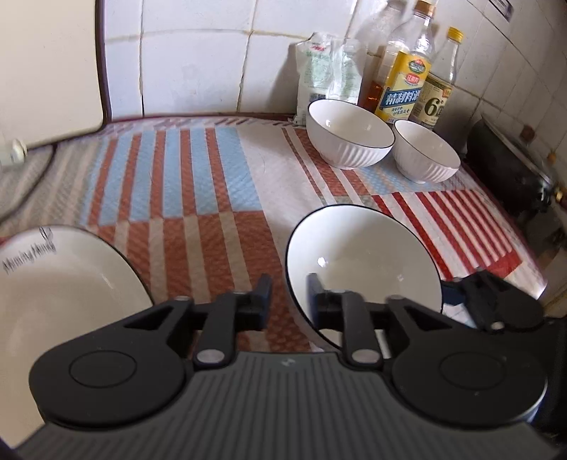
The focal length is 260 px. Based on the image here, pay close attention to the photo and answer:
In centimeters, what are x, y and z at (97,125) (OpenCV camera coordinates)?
(-25.0, -12.4, 26.8)

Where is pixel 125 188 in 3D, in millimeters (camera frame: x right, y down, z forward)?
(-167, -31, 237)

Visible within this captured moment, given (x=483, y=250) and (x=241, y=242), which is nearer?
(x=241, y=242)

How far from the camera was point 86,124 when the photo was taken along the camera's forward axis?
26.0 cm

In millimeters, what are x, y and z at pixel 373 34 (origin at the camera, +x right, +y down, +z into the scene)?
(140, -298, 334)

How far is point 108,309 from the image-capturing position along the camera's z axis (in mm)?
147

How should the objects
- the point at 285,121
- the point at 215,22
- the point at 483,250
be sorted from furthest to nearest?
the point at 285,121 → the point at 483,250 → the point at 215,22

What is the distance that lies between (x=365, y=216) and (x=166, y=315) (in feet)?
0.508

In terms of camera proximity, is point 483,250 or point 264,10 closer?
point 264,10

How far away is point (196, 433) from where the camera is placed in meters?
0.036

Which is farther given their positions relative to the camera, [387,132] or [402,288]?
[387,132]

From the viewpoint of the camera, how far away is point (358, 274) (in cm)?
19.4

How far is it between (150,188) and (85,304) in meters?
0.136

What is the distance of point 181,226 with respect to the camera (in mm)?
225

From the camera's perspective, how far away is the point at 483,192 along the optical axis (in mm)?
408

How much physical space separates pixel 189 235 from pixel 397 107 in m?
0.368

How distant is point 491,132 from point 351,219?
47.3 centimetres

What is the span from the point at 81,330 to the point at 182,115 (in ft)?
1.037

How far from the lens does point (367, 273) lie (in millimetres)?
194

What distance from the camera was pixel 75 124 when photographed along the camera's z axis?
0.251 meters

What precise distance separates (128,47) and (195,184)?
0.733ft

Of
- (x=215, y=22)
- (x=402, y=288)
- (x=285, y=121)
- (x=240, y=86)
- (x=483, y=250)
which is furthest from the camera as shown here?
(x=285, y=121)

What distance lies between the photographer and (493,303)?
0.136 metres
